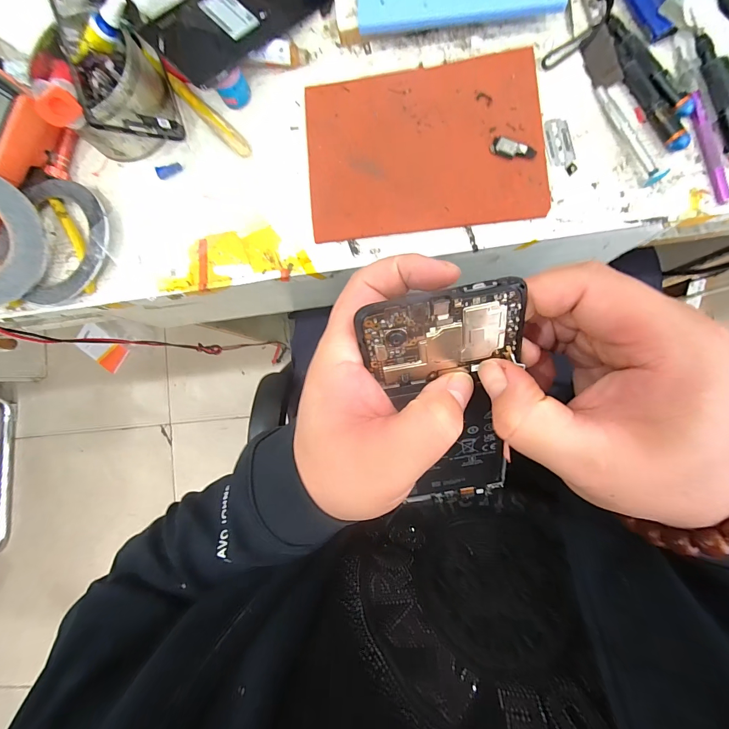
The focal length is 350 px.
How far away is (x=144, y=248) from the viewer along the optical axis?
33.5 cm

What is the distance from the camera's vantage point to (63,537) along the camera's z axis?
131.3 centimetres

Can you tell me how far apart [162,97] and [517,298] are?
381 millimetres

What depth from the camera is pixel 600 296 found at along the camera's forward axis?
5.17 inches

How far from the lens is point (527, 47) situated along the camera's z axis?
0.999ft

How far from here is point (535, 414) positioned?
141 millimetres

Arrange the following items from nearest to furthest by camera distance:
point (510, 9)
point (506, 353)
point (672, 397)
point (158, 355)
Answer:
point (672, 397) < point (506, 353) < point (510, 9) < point (158, 355)

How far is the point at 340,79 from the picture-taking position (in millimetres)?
322

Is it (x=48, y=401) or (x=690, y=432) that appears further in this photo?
(x=48, y=401)

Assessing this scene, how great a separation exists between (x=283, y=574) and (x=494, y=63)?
439mm

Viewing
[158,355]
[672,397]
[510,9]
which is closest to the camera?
[672,397]

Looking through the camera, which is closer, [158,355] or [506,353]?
[506,353]

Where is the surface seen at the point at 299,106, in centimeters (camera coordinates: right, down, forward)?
(-6.1, -24.3, 32.4)

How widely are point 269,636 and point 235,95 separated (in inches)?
16.53

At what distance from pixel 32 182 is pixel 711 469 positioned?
553 millimetres

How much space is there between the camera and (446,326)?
0.492ft

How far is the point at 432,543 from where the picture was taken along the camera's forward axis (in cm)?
25.0

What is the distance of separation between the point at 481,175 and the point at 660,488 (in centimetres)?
26.5

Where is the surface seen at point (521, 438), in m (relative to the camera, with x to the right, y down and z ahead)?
(0.065, 0.031, 0.144)

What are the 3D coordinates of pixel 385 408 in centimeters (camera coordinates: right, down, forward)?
(1.0, 2.1, 16.4)

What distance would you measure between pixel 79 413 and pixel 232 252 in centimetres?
127.6

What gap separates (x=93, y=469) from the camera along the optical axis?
1.213m

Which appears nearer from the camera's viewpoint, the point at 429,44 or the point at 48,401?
the point at 429,44
